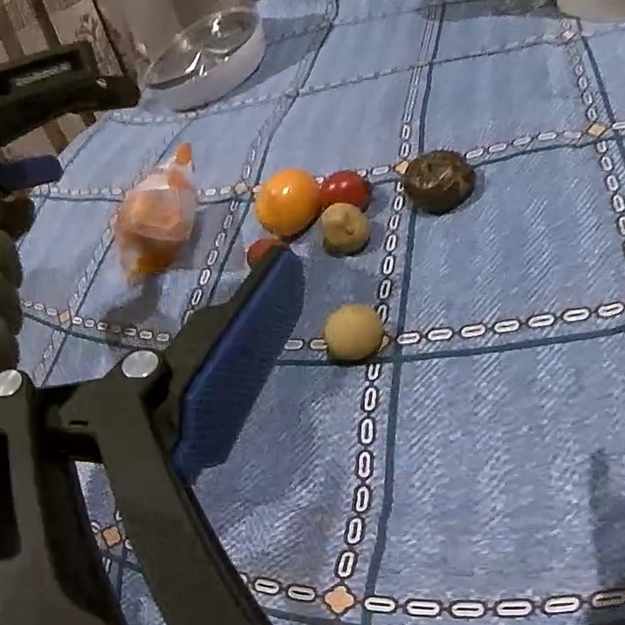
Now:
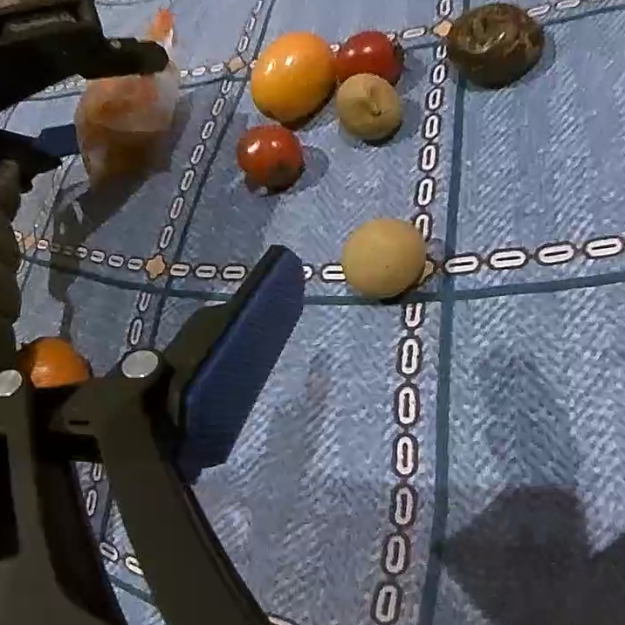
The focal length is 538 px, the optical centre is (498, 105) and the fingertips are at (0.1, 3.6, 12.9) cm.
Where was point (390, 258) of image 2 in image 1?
[359, 332]
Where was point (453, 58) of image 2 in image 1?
[408, 191]
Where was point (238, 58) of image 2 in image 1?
[243, 184]
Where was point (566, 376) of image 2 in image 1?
[476, 411]
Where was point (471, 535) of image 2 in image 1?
[407, 517]
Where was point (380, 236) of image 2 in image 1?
[352, 316]
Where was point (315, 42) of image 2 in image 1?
[304, 176]
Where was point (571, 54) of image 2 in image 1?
[495, 188]
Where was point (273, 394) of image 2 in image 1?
[269, 429]
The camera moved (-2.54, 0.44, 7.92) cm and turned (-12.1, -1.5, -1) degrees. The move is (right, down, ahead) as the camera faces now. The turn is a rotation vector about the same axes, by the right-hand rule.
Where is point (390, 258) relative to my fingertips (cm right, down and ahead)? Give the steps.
Match in image 1: (359, 332)
Lens distortion: too large to triangulate
Depth: about 16.1 cm
Right of the camera: about -3.4 cm
Down from the camera: about 4.8 cm
Offset = (right, down, depth) - fingertips = (-3.4, 4.8, 16.1) - (0.1, 3.6, 12.9) = (-3.5, 1.2, 3.2) cm
Would the fingertips close on that exact spot? no
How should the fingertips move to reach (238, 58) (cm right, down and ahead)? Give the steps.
Match in image 1: (243, 184)
Lens distortion: too large to triangulate
Depth: about 29.0 cm
Right of the camera: about -15.3 cm
Down from the camera: about -2.7 cm
Offset = (right, down, depth) - fingertips = (-15.3, -2.7, 29.0) - (0.1, 3.6, 12.9) = (-15.4, -6.3, 16.1) cm
Would the fingertips close on that exact spot? no
